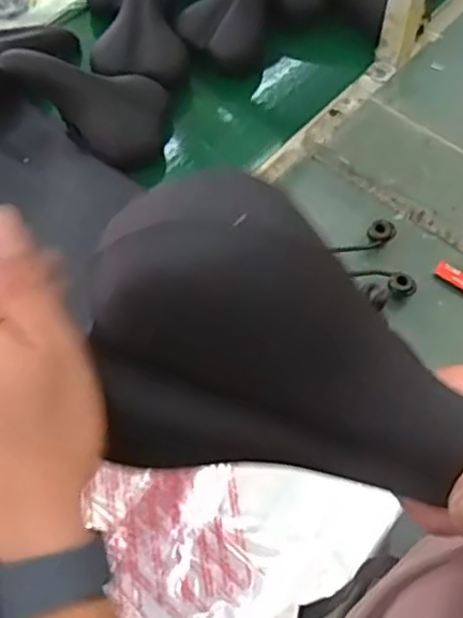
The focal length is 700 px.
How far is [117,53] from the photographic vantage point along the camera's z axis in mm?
1148

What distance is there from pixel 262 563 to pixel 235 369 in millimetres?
496

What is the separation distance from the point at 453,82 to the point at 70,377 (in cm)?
108.7

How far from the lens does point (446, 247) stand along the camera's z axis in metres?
1.009

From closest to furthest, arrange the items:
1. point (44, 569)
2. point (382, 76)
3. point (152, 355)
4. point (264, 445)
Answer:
point (44, 569) < point (152, 355) < point (264, 445) < point (382, 76)

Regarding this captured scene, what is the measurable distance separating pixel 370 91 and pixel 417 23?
0.122 meters

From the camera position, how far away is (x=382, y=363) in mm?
317

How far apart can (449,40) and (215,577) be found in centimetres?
95.1

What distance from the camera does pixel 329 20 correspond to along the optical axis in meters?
1.260

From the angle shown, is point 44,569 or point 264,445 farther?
point 264,445

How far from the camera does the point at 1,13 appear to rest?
126.9 cm

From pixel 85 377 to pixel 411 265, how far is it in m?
0.771

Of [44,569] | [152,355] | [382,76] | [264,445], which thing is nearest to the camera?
[44,569]

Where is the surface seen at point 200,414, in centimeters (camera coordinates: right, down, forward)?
(-1.4, 4.9, 31.8)

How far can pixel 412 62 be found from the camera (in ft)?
3.937

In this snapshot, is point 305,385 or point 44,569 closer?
point 44,569

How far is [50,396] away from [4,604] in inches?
3.18

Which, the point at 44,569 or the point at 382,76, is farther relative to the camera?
the point at 382,76

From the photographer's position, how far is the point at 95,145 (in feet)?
3.652

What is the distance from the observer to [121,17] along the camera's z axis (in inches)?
45.14

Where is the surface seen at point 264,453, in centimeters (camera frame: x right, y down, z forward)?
(1.5, 6.9, 33.4)

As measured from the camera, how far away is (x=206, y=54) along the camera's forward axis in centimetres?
119.1

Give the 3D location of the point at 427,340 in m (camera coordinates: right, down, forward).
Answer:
(0.266, 0.045, 0.962)
